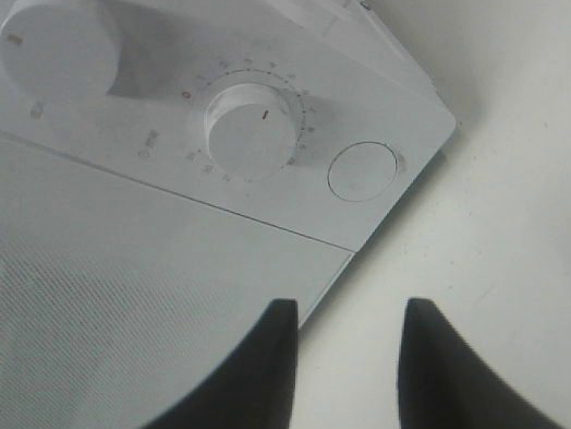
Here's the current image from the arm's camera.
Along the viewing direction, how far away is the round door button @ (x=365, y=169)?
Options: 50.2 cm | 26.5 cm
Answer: 26.5 cm
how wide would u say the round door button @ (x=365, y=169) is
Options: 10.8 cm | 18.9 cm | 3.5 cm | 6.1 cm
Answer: 3.5 cm
